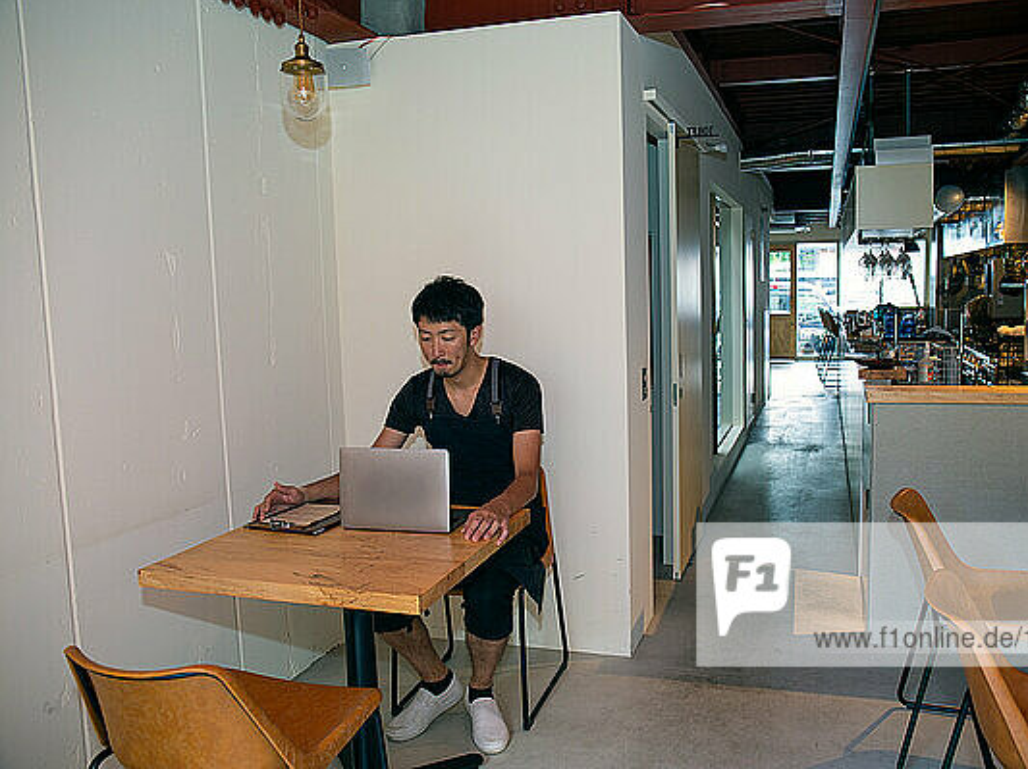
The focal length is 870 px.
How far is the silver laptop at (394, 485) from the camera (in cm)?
238.3
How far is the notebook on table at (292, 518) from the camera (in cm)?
250.2
